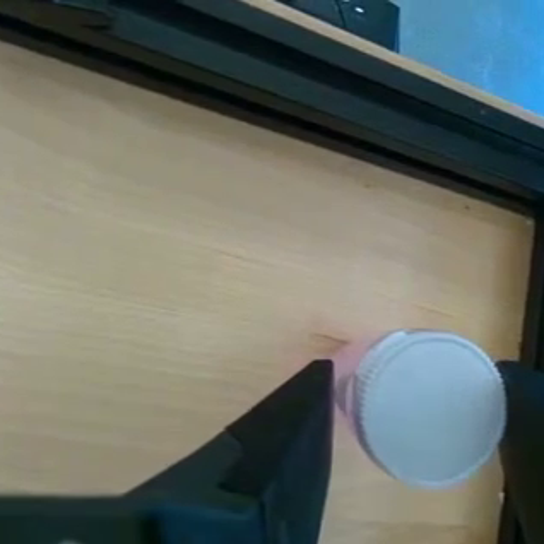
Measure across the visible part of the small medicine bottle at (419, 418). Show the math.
True size ~ 2.6 cm
Opposite edges: (419, 331), (419, 486)
Size in the image = 486 - 331 = 155 px
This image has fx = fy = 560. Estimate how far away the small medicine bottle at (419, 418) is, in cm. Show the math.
Depth = focal length * true size / size in the image = 560 * 2.6 / 155 = 9.4 cm
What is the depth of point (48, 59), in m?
0.134
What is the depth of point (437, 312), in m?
0.176
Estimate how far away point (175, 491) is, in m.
0.061
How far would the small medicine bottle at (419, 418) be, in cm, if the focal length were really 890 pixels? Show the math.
Depth = focal length * true size / size in the image = 890 * 2.6 / 155 = 14.9 cm
